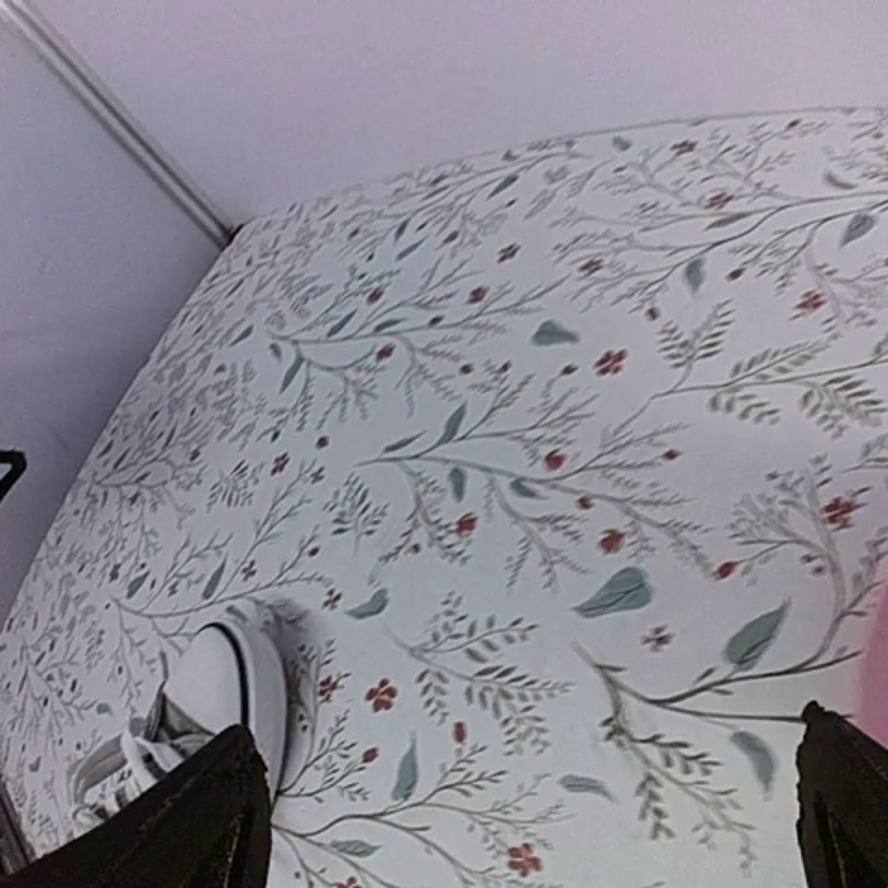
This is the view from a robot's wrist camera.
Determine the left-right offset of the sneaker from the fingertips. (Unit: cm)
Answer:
left by 14.5
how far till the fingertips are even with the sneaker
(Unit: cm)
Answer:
13.3
